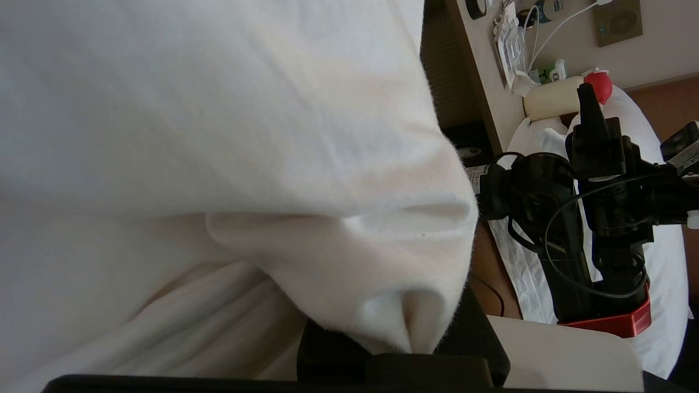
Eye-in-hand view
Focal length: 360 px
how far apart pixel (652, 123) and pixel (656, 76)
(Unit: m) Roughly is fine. Roughly 0.11 metres
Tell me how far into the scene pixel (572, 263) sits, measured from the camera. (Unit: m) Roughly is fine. Roughly 0.47 metres
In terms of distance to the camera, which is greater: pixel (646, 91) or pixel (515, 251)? Pixel (646, 91)
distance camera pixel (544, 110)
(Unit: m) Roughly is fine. Roughly 0.80 metres
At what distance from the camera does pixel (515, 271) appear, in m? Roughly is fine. Roughly 0.74 metres
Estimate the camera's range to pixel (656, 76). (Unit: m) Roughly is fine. Roughly 0.83 metres
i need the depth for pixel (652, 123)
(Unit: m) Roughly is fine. Roughly 0.83 metres
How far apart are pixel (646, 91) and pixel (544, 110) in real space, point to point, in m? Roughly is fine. Roughly 0.28 metres
